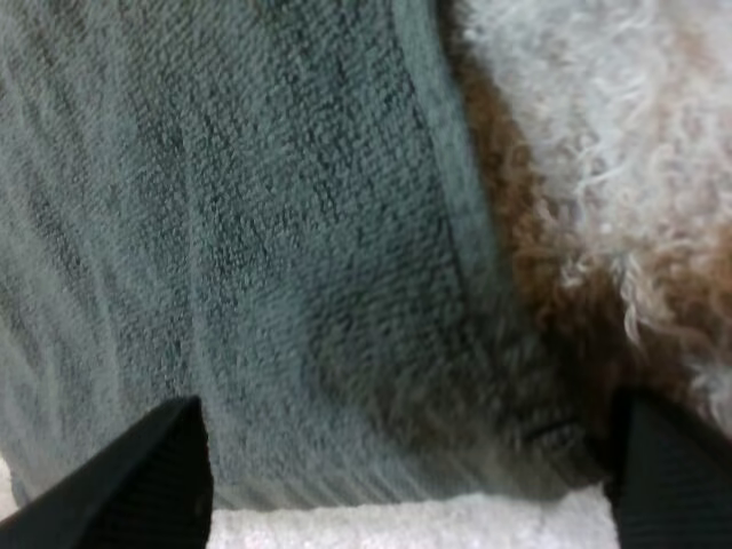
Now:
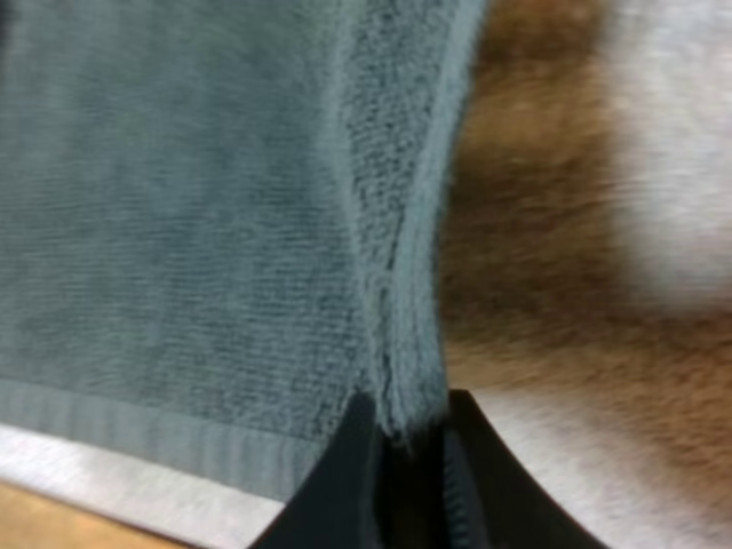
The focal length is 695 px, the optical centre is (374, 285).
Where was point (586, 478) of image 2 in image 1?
out of view
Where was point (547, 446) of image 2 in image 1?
out of view
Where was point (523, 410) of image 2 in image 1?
out of view
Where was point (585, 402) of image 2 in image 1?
out of view
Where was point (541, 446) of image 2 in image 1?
out of view
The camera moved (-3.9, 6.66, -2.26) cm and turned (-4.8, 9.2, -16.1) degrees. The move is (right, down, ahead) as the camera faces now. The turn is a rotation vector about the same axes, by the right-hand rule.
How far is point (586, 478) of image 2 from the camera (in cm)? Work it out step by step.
Match in image 1: out of view, so can't triangulate
Estimated depth ≈ 17.0 cm
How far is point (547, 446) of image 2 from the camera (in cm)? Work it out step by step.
Match in image 1: out of view, so can't triangulate
Estimated depth ≈ 17.5 cm
